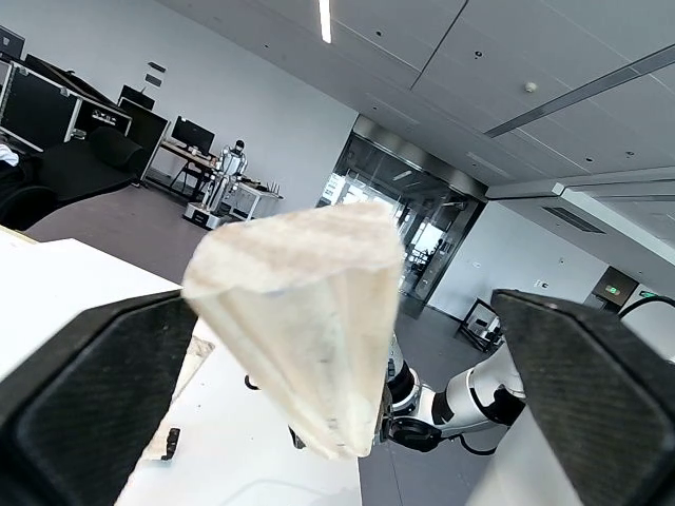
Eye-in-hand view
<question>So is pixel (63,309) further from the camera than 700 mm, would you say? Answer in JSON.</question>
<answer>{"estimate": false}</answer>
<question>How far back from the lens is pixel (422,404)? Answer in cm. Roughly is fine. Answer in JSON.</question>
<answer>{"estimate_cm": 45}</answer>
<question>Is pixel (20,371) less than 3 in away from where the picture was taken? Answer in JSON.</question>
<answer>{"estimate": true}</answer>
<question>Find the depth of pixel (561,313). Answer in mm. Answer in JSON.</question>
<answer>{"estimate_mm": 69}</answer>
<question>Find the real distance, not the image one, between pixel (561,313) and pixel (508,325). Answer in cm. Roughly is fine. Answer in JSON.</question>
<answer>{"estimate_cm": 2}</answer>
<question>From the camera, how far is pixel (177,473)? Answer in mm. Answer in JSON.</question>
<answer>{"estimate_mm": 350}</answer>
